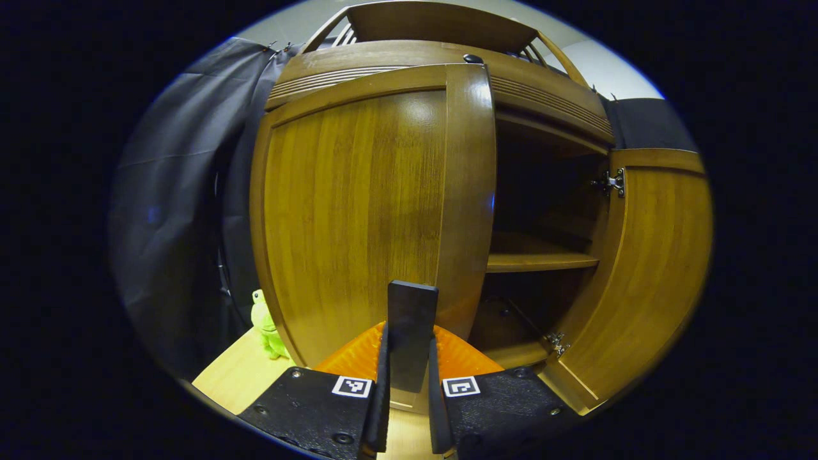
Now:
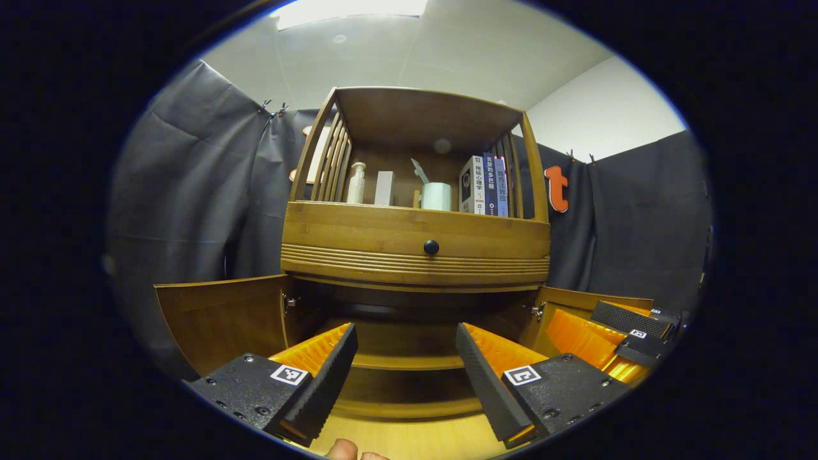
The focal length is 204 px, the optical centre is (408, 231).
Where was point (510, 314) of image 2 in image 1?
[573, 204]
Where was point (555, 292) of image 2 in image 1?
[630, 154]
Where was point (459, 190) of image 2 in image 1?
hidden
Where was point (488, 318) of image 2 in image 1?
[538, 224]
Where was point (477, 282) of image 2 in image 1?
[542, 112]
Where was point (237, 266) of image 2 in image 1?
[231, 185]
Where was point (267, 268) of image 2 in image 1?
hidden
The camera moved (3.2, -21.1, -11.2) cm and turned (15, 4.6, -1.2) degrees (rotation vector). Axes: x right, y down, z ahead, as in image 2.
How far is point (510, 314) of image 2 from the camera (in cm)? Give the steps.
Same point in image 1: (573, 204)
Lens distortion: too large to triangulate
Depth: about 44.9 cm
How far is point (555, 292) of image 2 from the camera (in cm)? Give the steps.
Same point in image 1: (630, 154)
Lens distortion: too large to triangulate
Depth: about 29.8 cm
